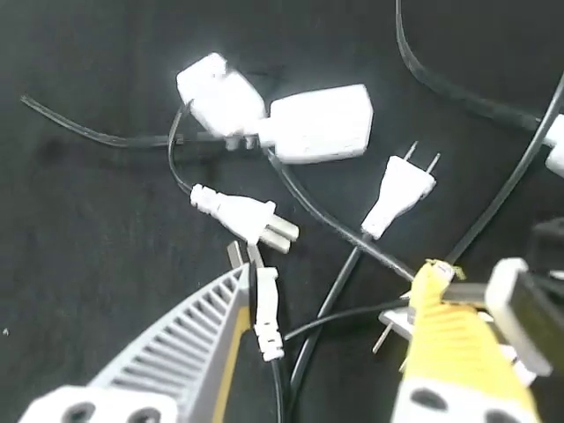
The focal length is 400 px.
Pixel (291, 192) and pixel (365, 403): which of them is farther from the lens? Answer: pixel (291, 192)
In this picture, how far from the camera is pixel (546, 296)? Answer: 3.0 inches
need distance pixel (365, 403) to pixel (476, 351) Answer: 4.1 inches
Next: depth of pixel (492, 71) minus depth of pixel (476, 351). Answer: 6.3 inches
Any idea how far pixel (337, 227) is from pixel (546, 296)? Answer: 4.9 inches
